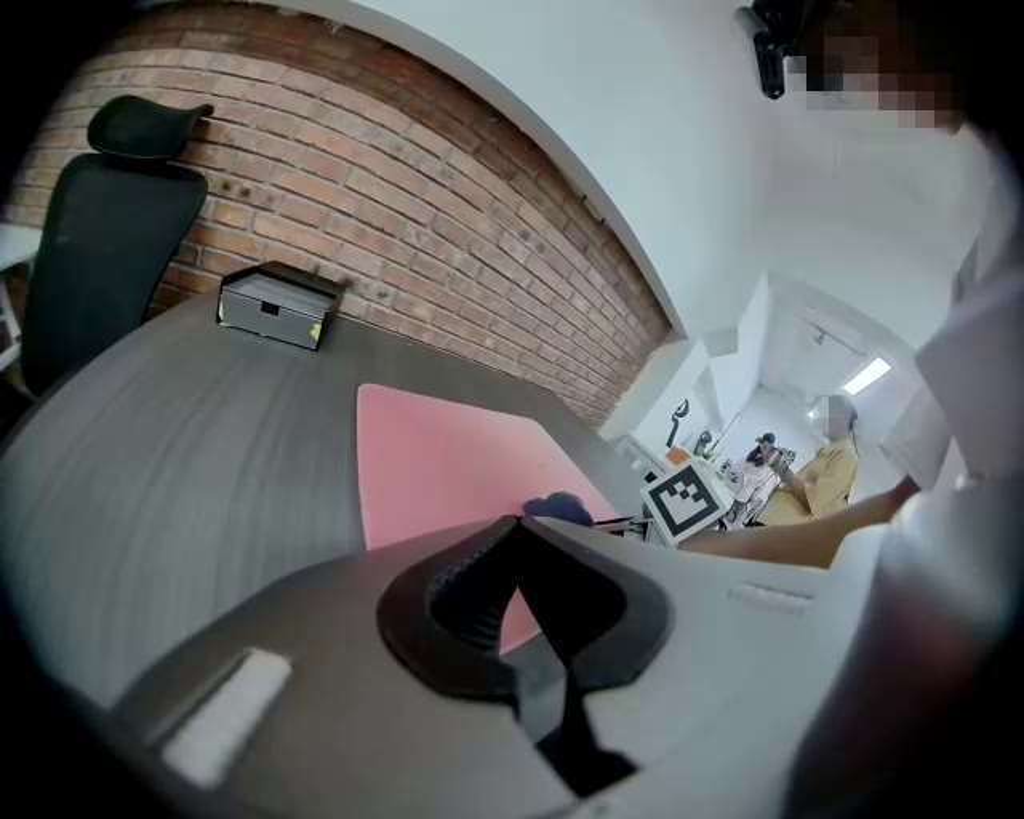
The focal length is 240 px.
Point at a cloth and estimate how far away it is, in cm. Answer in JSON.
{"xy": [557, 509], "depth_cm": 30.6}
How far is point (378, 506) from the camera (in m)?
0.210
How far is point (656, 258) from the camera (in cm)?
77.0
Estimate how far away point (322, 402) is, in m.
0.278
